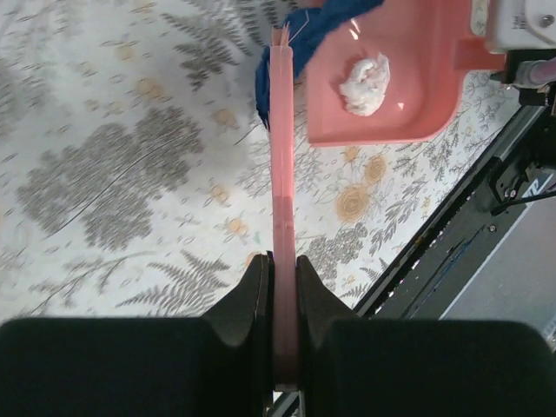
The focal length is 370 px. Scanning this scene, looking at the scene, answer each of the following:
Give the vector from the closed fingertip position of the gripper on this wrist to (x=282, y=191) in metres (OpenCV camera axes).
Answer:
(-0.001, -0.028, 0.014)

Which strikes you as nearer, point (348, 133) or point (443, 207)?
point (348, 133)

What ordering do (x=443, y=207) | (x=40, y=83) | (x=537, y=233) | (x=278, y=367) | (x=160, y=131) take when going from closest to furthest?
1. (x=278, y=367)
2. (x=40, y=83)
3. (x=160, y=131)
4. (x=443, y=207)
5. (x=537, y=233)

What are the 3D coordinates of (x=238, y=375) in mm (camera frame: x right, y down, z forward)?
(-6, 24, 52)

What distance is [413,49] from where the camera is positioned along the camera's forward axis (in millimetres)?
316

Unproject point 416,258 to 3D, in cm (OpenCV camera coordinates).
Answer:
(17.5, 6.3, 46.4)

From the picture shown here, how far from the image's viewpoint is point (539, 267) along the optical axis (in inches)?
24.41

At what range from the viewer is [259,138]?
1.036 feet

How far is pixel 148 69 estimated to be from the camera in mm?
262

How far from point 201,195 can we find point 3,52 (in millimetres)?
154

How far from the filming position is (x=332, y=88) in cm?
30.2

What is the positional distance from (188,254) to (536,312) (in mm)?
682

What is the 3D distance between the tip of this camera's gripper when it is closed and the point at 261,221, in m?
0.20

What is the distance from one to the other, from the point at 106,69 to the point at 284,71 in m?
0.15

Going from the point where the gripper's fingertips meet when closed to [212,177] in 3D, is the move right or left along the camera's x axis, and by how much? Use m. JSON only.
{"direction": "left", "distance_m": 0.056}

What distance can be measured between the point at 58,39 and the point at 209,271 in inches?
8.06

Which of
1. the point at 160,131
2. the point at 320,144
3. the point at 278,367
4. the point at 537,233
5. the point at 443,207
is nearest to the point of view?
the point at 278,367

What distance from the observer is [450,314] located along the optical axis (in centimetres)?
53.8

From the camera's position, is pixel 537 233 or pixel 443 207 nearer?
pixel 443 207

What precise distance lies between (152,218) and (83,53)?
0.12 metres

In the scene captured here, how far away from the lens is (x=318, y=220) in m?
0.37

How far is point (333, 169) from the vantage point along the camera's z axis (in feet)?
1.18

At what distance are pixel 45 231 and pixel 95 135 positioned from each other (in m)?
0.08

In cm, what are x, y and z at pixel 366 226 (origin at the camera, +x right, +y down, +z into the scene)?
(9.6, 1.9, 40.5)

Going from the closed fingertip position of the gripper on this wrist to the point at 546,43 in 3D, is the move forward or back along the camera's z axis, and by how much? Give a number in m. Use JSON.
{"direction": "forward", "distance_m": 0.028}

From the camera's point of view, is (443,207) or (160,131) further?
(443,207)

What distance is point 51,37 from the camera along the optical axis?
0.23 meters
